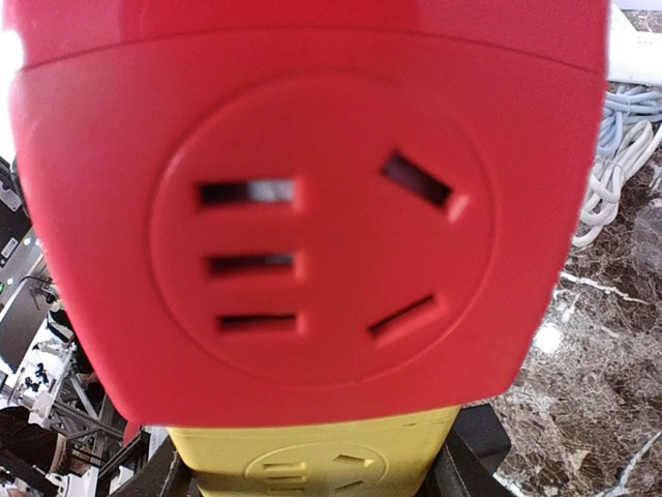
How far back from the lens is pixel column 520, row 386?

9.2 inches

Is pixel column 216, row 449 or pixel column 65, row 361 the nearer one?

Pixel column 216, row 449

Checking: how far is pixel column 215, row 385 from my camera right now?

1.9 inches

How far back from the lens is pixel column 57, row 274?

1.6 inches

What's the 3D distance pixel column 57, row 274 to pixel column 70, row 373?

150.0 inches

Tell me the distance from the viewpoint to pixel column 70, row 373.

107.5 inches

